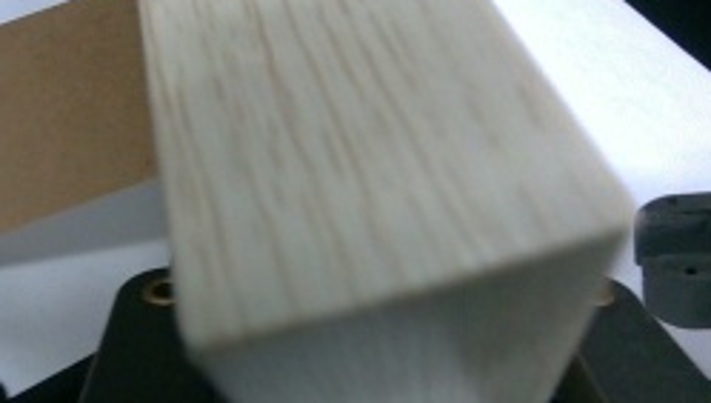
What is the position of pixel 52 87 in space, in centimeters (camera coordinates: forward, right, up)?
(18.2, -9.4, 3.5)

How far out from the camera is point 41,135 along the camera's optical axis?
18.2 centimetres

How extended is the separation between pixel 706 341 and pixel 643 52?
0.241m

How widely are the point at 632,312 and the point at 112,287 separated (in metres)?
0.187

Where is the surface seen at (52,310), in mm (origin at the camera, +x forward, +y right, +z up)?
(205, -105, -38)

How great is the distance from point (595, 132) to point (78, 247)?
292 millimetres

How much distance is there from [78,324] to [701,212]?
203mm

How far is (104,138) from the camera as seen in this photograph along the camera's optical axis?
0.184 metres

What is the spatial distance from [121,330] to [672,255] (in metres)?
0.176

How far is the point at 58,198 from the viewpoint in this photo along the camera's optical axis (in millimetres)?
184

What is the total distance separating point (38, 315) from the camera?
0.666 feet

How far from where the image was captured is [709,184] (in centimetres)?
37.9

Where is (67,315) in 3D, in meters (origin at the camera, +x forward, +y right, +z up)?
(0.206, -0.100, -0.040)

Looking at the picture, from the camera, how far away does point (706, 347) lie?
11.66 inches

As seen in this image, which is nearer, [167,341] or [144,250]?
[167,341]

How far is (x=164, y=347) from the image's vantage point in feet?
0.218

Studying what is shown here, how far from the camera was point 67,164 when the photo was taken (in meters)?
0.183

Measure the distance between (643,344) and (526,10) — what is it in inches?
16.48

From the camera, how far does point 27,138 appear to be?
0.182 metres
